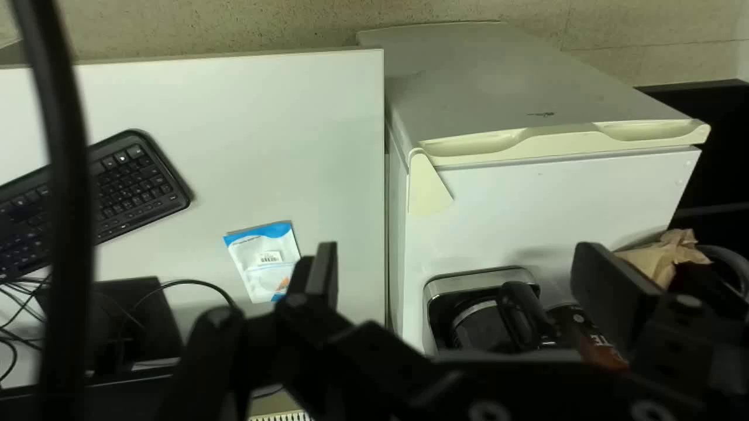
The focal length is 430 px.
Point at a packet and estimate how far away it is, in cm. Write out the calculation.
Location: (266, 264)
Edges: (237, 270), (300, 253)
Apparent size = sqrt((300 - 237)^2 + (270 - 253)^2) = 65 px
True size: about 13.9 cm
Depth = focal length * true size / apparent size = 430 * 13.9 / 65 = 92.0 cm
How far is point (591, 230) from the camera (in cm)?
77.9
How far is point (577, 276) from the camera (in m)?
0.158
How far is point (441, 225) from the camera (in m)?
0.751
